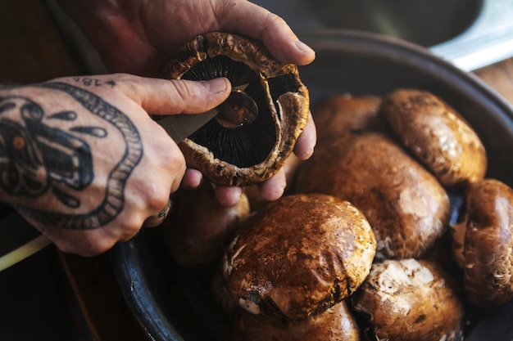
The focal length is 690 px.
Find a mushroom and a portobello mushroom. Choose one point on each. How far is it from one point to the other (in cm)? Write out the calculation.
Mushroom: at (381, 191), depth ≈ 45.0 cm
Portobello mushroom: at (245, 110), depth ≈ 41.8 cm
Difference in the image plane ≈ 10.1 cm
Depth difference = 45.0 − 41.8 = 3.2 cm
Distance = √(difference in the image plane² + depth difference²) = √(10.1² + 3.2²) = 10.6 cm
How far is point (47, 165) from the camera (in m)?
0.336
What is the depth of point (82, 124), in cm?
34.2
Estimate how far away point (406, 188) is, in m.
0.450
